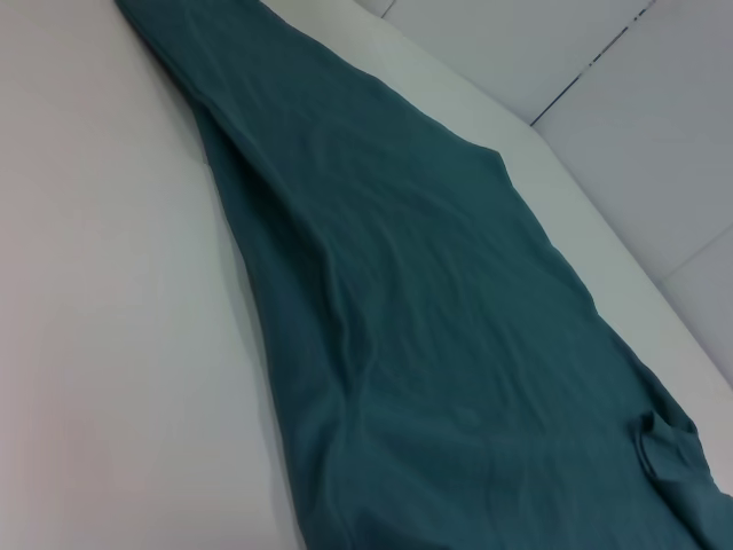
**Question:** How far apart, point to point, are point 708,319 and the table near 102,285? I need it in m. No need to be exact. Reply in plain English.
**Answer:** Straight-line distance, point 708,319 to the table near 102,285: 0.91 m.

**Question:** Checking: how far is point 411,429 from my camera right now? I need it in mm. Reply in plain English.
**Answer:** Measured from the camera, point 411,429 is 330 mm away.

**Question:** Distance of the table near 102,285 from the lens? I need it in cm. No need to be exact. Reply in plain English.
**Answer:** Looking through the camera, the table near 102,285 is about 27 cm away.

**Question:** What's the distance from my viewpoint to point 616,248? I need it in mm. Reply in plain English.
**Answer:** Seen from the camera, point 616,248 lies at a depth of 1028 mm.

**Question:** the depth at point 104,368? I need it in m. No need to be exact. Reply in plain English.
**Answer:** Relative to the camera, point 104,368 sits at a depth of 0.25 m.

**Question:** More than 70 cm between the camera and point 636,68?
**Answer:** yes

